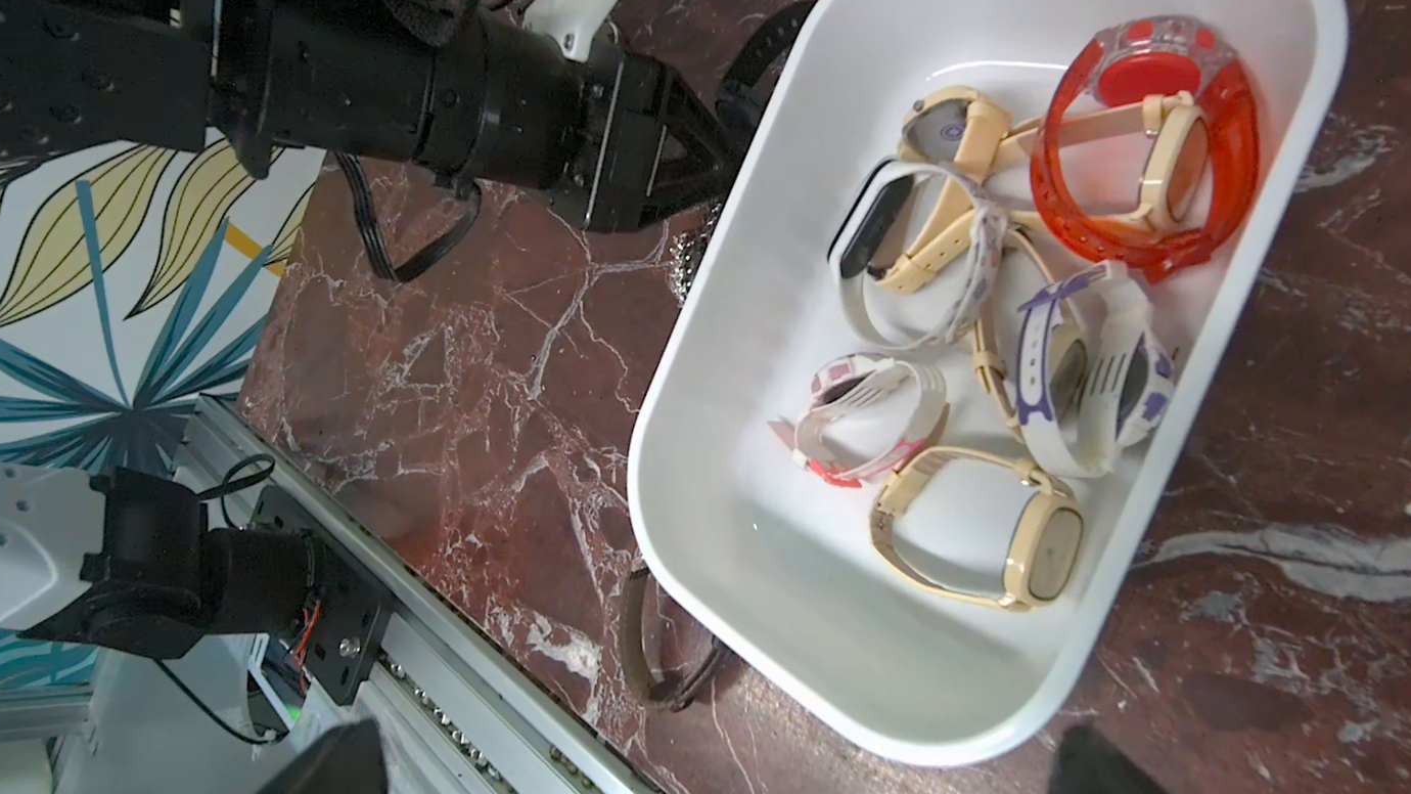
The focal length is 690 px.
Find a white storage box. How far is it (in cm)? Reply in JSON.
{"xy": [975, 3], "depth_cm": 26.1}
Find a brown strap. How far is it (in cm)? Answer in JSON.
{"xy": [662, 694], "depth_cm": 30.4}
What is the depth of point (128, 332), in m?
0.631
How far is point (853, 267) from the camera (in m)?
0.277
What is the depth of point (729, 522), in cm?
29.2
